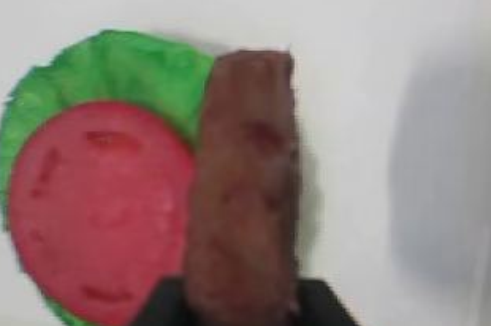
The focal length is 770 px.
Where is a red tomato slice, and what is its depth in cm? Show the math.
Position in the image: (103, 174)
Edge pixels: (84, 318), (111, 102)
Apparent size = √((111 - 84)² + (318 - 102)²) = 218 px
Physical size ≈ 8.1 cm
Depth = focal length × physical size / apparent size = 770 × 8.1 / 218 = 28.6 cm
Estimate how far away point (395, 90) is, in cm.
27.3
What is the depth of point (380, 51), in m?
0.273
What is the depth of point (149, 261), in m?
0.274
